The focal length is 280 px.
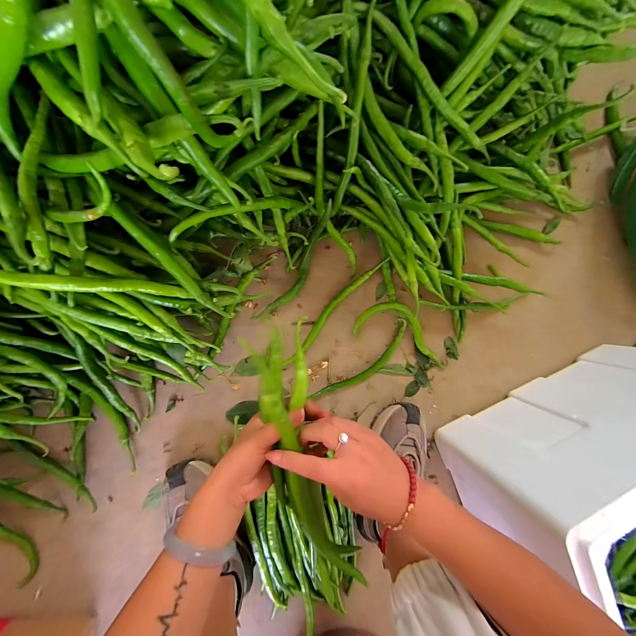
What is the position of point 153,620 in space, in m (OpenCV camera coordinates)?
(-0.128, 0.236, 0.215)

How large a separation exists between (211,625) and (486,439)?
45.9 centimetres

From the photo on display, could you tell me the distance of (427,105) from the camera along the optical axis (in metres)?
0.347

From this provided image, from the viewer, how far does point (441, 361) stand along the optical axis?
1.711ft

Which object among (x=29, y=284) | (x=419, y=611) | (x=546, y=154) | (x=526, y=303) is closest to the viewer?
(x=29, y=284)

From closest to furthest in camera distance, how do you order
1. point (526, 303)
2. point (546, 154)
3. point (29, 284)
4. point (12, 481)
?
point (29, 284) < point (12, 481) < point (546, 154) < point (526, 303)

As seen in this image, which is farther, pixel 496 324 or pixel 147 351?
pixel 496 324

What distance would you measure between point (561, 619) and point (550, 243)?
0.557m

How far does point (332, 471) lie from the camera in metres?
0.238

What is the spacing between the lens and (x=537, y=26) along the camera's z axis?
33.7 centimetres

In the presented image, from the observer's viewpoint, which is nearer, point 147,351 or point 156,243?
point 156,243

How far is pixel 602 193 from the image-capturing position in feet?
1.816

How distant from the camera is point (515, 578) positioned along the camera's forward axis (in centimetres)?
23.5

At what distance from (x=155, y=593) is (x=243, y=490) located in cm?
9.4

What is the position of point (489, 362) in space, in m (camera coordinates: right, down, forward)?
(0.337, 0.088, 0.541)

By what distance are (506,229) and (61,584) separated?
970 millimetres

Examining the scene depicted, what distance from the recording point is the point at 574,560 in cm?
28.6

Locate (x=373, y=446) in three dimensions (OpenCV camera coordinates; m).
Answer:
(0.053, 0.123, 0.264)

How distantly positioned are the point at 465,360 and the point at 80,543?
2.358ft

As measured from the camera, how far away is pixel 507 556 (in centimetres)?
24.3

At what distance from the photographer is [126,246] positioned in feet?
1.025

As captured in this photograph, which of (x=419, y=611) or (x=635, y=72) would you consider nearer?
(x=419, y=611)

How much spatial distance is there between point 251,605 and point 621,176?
3.472 feet
